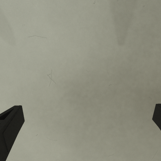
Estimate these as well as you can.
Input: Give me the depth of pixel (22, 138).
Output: 186 mm
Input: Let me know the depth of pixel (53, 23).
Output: 131 mm
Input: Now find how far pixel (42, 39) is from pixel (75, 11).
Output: 42 mm
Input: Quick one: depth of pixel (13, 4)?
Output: 123 mm
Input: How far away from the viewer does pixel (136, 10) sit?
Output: 129 mm
